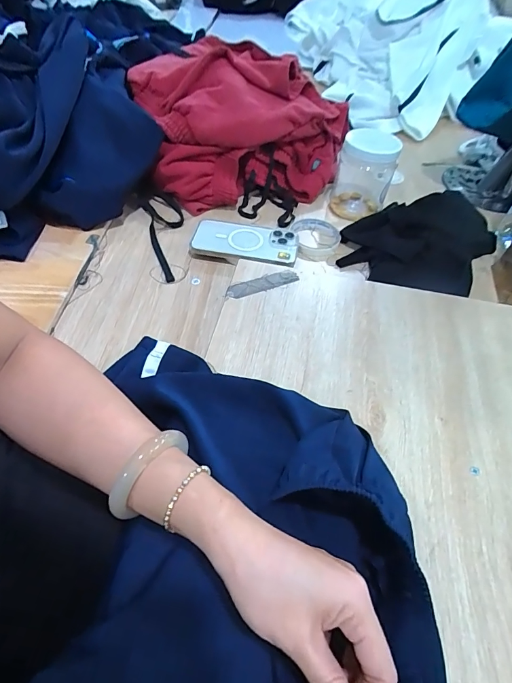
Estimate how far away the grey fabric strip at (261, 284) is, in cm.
49.8
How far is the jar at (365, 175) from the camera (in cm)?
66.2
